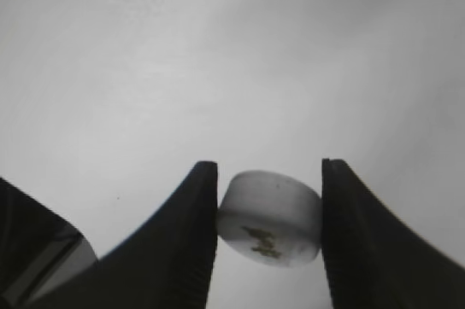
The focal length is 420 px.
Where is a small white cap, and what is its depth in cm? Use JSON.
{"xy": [269, 218], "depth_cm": 10.2}
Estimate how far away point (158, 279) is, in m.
0.07
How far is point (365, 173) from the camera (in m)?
0.27
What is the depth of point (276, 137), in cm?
26.1
